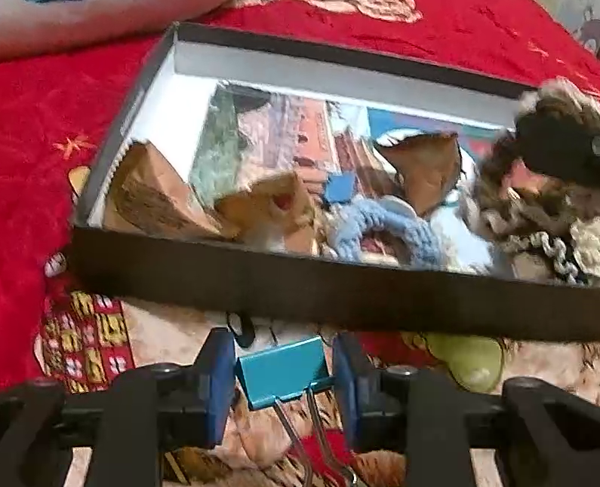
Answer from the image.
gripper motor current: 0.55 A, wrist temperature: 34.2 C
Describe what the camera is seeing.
A gripper holds a teal binder clip in front of a dark-edged box of scrunchies, crumpled brown paper and other small items on a red patterned bedspread.
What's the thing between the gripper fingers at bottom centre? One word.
clip
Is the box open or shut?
open
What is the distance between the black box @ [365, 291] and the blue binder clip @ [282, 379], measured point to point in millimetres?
around 103 mm
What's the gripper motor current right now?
The gripper motor current is 0.55 A.
